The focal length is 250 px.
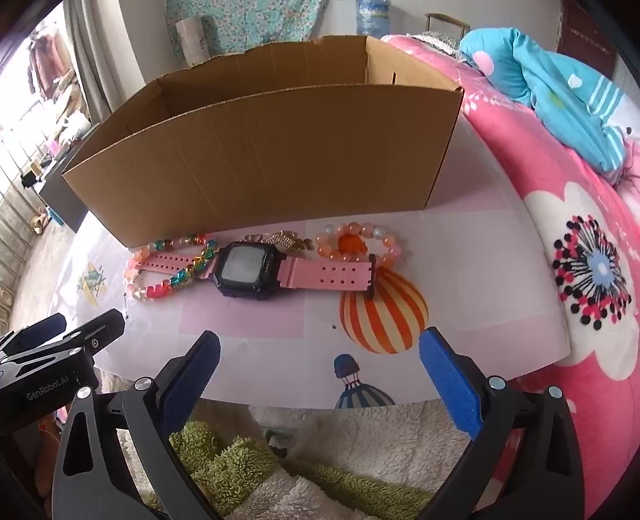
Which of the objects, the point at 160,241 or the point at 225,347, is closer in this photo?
the point at 225,347

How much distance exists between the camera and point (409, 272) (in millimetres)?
165

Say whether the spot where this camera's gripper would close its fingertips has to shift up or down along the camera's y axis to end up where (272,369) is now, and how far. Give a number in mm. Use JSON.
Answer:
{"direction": "down", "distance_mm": 28}

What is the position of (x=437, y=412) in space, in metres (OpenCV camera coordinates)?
(0.090, 0.111, 0.146)

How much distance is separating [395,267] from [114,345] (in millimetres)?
241

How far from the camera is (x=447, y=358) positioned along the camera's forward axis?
0.079m

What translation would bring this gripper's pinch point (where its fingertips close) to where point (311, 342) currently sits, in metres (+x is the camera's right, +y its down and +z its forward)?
(-0.005, 0.011, 0.018)

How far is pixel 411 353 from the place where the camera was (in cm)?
13.8

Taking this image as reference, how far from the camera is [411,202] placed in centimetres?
18.2

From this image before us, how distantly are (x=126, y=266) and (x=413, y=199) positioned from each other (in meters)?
0.268

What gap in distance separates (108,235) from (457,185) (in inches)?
15.26

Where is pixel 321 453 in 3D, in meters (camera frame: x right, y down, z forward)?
(0.003, 0.165, 0.170)

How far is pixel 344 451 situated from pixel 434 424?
78 mm

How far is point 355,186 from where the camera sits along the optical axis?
164mm

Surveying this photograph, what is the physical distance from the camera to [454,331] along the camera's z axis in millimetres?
141

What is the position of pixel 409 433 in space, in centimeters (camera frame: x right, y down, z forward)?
(7.0, 12.7, 14.5)

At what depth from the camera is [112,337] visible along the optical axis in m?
0.109

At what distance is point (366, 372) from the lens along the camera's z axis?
0.136 meters

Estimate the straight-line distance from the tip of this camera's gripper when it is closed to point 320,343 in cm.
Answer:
2.1

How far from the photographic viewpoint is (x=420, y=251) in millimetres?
173

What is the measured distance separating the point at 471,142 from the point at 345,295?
25.2cm

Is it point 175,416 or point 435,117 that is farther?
point 435,117

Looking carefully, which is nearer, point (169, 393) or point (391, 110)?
point (169, 393)

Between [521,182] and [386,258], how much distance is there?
216 mm

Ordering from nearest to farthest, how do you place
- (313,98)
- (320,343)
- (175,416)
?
1. (175,416)
2. (313,98)
3. (320,343)

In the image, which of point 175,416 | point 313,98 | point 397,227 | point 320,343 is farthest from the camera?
point 397,227

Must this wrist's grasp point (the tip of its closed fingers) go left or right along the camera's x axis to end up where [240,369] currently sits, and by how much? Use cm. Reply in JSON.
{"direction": "left", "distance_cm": 5.0}
